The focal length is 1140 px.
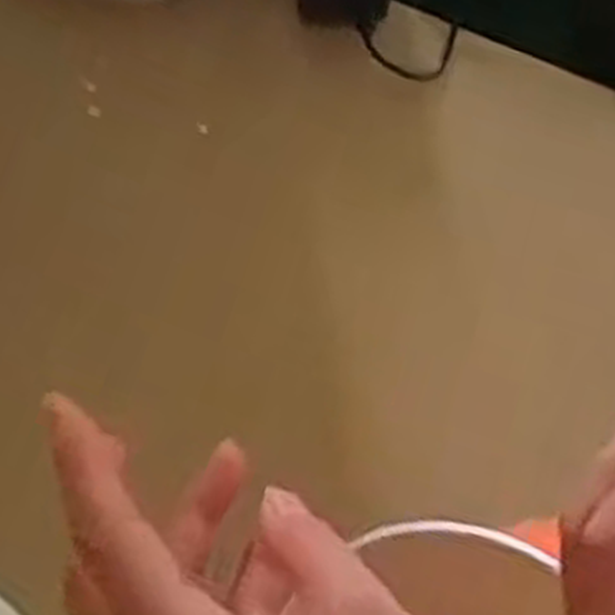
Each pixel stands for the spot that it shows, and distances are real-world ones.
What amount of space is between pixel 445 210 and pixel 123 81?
19.9cm

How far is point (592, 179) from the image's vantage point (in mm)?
621

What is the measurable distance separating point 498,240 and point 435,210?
39 mm

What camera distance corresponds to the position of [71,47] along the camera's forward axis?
2.155ft

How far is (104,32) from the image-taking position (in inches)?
25.88

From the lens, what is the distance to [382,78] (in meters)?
0.642

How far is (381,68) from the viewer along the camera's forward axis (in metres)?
0.644

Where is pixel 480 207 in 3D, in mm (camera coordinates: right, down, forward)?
(97, -56, 636)

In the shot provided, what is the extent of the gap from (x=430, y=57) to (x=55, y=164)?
0.222 meters

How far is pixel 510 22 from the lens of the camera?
65.3 centimetres

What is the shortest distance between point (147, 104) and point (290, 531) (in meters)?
0.391

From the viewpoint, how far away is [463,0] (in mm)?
660

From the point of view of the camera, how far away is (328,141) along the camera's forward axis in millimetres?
654

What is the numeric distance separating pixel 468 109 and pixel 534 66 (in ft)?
0.158

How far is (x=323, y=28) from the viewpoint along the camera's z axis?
65.8 centimetres

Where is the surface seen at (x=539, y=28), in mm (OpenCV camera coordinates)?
(136, -162, 647)

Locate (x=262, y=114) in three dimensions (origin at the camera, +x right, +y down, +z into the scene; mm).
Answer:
(-26, -111, 656)

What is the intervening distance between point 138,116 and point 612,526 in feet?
1.373
